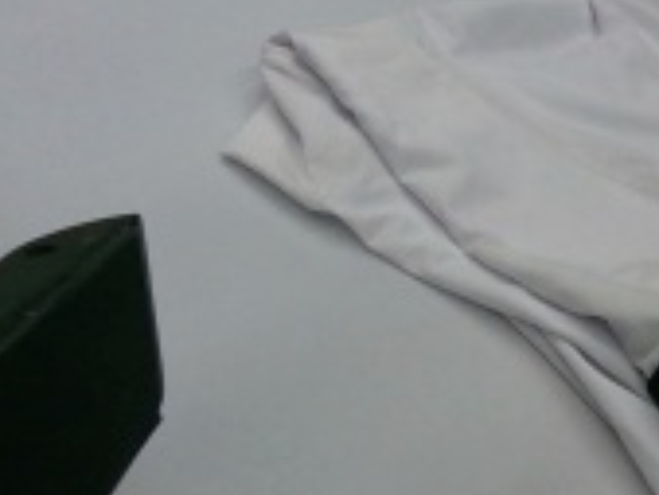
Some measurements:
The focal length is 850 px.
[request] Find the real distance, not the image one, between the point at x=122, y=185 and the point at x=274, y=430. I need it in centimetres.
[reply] Estimated: 11.3 centimetres.
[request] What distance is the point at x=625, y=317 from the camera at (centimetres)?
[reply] It's roughly 24.7 centimetres from the lens.
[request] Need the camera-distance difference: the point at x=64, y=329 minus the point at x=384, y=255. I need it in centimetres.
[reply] Depth difference is -20.5 centimetres.
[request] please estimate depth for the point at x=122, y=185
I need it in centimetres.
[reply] Close to 30.7 centimetres.
